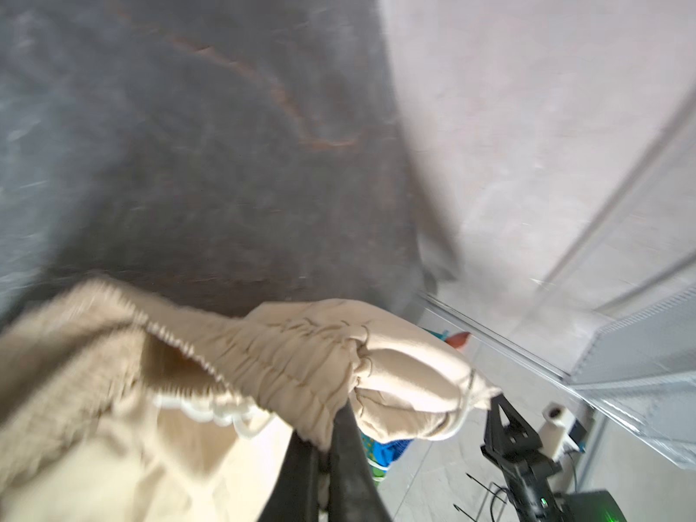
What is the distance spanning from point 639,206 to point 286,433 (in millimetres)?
369

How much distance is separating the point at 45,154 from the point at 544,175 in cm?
39.3

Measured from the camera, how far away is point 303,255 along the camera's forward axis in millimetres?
282

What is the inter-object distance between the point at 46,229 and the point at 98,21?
0.083m

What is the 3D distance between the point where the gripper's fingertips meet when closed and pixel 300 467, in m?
0.028

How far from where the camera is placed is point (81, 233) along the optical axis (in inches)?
5.01

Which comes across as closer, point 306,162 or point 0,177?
point 0,177

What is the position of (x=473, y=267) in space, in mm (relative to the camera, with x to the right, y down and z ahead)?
(246, 10, 601)

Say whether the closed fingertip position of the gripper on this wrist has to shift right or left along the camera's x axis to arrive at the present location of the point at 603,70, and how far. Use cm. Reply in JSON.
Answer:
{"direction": "right", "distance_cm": 18.7}

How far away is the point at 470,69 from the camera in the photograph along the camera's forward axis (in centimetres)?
26.2

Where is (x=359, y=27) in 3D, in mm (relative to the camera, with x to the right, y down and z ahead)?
(8, -168, 219)

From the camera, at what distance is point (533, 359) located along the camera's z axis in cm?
85.6

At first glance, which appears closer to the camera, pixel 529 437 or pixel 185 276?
pixel 185 276

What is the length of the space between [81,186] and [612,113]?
0.350 metres

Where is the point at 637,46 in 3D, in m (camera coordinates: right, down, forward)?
(0.183, -0.128, 0.196)

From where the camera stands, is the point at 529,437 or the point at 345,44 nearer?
the point at 345,44

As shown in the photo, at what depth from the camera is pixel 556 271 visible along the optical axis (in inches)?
17.92

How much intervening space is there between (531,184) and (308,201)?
10.04 inches

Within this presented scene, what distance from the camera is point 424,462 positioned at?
0.862 m

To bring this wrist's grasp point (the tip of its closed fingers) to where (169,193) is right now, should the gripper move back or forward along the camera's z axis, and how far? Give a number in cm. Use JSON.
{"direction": "forward", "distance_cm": 5.7}

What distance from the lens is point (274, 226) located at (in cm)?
23.3

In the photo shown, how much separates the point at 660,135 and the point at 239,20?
0.997ft

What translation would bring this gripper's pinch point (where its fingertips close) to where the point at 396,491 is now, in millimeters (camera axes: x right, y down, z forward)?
(141, 556, 761)

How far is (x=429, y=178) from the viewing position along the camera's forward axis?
42.4 centimetres

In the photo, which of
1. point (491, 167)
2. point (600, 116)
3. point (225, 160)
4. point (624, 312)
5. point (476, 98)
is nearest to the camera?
point (225, 160)

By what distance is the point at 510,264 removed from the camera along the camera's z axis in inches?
20.23

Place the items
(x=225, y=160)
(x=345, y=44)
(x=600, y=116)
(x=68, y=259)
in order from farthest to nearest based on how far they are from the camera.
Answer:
(x=600, y=116), (x=345, y=44), (x=225, y=160), (x=68, y=259)
